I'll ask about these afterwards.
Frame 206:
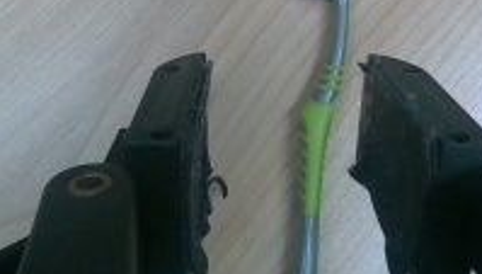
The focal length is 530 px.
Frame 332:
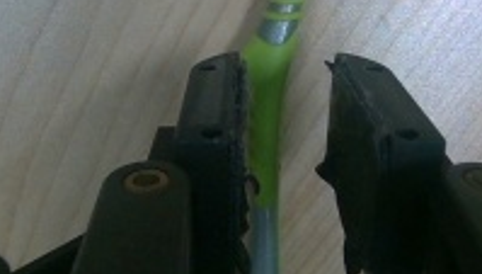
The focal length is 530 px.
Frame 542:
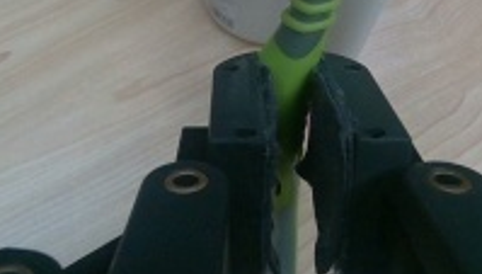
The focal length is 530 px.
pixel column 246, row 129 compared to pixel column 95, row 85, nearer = pixel column 246, row 129
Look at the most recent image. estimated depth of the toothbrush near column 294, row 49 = 9.8 cm
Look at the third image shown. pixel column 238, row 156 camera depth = 8.0 cm
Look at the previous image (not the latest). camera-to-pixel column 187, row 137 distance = 7.6 cm
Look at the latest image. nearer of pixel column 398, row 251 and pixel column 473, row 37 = pixel column 398, row 251
